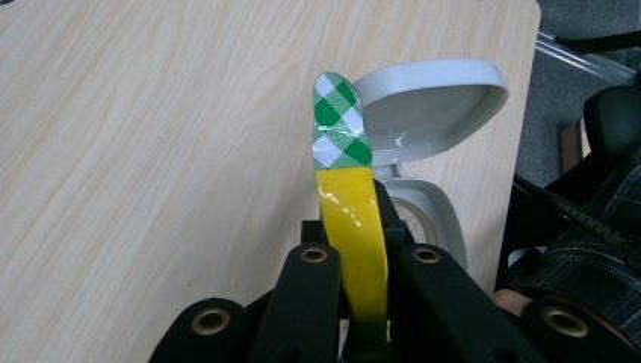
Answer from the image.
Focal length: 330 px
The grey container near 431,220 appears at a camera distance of 204 mm.
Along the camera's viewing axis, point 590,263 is 235 mm out.
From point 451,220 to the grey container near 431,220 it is 13 mm.
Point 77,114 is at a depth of 277 mm.
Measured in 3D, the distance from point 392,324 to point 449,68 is 93 mm.
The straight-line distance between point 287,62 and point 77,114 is 189 mm.
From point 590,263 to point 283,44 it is 315 mm.
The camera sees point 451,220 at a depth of 193 mm.
